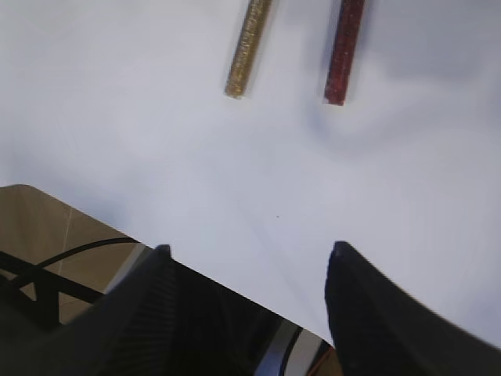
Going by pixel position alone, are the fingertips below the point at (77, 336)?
Nope.

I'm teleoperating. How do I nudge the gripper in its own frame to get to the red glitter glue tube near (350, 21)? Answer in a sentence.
Move 6.8 centimetres right, 5.9 centimetres up and 16.2 centimetres forward.

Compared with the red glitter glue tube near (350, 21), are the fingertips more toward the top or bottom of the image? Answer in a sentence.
The fingertips are nearer the bottom of the image than the red glitter glue tube near (350, 21).

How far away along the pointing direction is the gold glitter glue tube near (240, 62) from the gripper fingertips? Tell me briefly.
Looks like 18.1 centimetres.

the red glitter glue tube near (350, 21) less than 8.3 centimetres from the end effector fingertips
nope

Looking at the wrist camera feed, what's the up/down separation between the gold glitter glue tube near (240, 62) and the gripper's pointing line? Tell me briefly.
Just 3.2 centimetres up.

